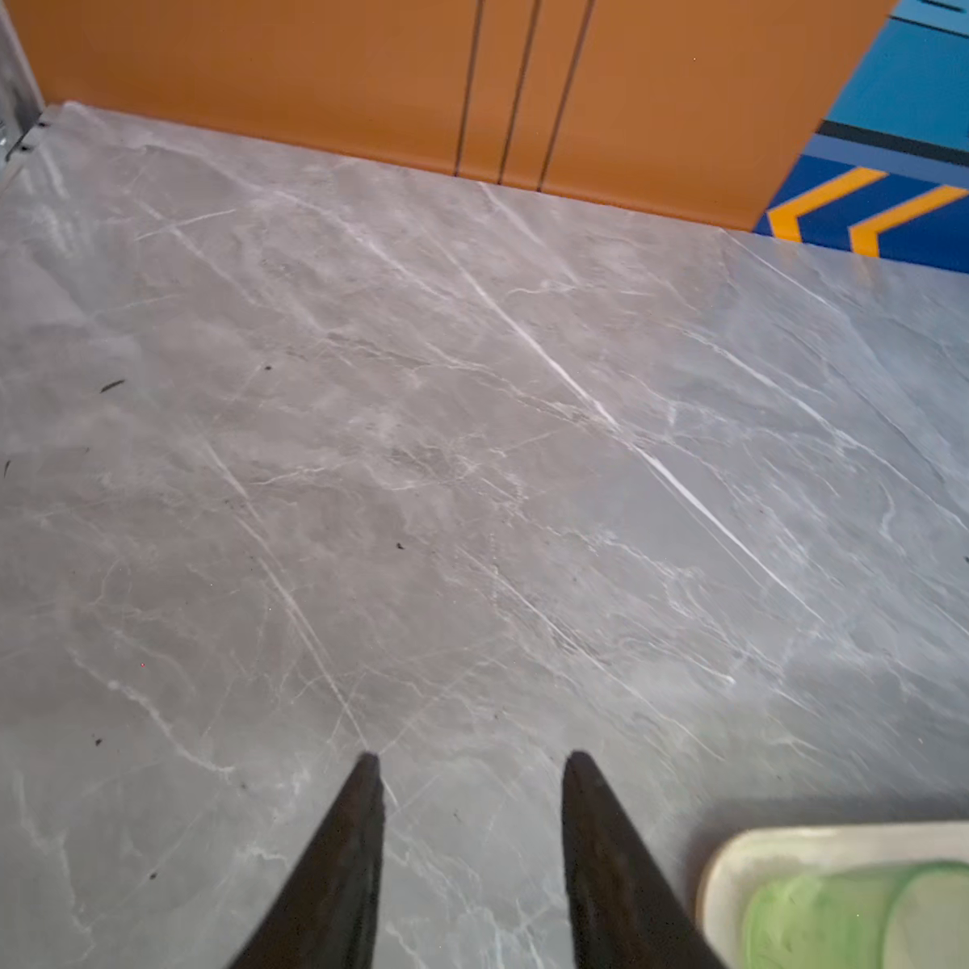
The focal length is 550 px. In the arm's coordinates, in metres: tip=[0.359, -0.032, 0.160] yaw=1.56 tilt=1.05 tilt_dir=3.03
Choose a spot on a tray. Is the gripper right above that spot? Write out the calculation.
Tray: at (811, 838)
Where the gripper would land: (402, 825)
Gap right in the image ~ 0.175 m
Gap up in the image ~ -0.004 m
Image right, in the arm's axes = (cos(yaw), sin(yaw)) = (cos(1.56), sin(1.56)) = (0.011, 1.000)
Image up, in the arm's axes = (-sin(yaw), cos(yaw)) = (-1.000, 0.011)
Move = gap right * image right + gap up * image up = 0.175 * (0.011, 1.000) + (-0.004) * (-1.000, 0.011) = (0.006, 0.175) m
Target = tip + move = (0.359, -0.032) + (0.006, 0.175) = (0.365, 0.143) m
Length of the move = sqrt(0.006**2 + 0.175**2) = 0.175 m
Lined up (within 0.02 m)? 0.175 >= 0.02, so no
